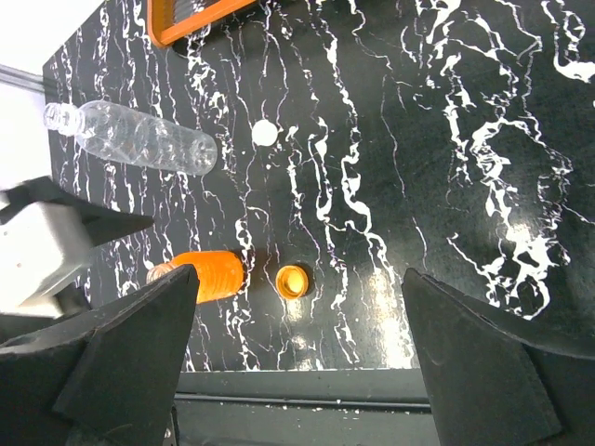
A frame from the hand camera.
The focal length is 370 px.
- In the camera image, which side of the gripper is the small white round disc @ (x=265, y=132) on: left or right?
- Left.
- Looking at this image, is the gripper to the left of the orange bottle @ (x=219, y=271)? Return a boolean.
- False
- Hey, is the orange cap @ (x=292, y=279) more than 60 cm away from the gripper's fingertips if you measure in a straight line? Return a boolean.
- False
